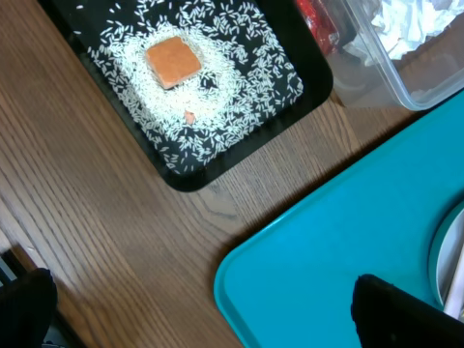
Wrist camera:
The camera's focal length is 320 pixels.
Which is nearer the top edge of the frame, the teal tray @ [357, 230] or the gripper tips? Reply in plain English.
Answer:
The teal tray @ [357, 230] is nearer the top of the frame than the gripper tips.
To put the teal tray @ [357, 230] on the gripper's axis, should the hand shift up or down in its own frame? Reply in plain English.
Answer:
In the gripper frame, the vertical direction toward the teal tray @ [357, 230] is down.
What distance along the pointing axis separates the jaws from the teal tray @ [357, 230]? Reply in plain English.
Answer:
In the pointing direction, the distance still to close between the jaws and the teal tray @ [357, 230] is 22.4 cm.
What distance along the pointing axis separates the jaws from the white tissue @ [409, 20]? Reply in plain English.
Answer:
In the pointing direction, the distance still to close between the jaws and the white tissue @ [409, 20] is 25.9 cm.
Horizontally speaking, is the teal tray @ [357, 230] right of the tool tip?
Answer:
yes
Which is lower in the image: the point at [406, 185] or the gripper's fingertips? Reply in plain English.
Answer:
The gripper's fingertips are lower in the image.
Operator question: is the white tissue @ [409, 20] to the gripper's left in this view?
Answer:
no
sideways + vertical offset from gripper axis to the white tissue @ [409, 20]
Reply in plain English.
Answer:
To center the white tissue @ [409, 20] on the tool axis, the gripper moves 19.4 cm right and 7.4 cm up.
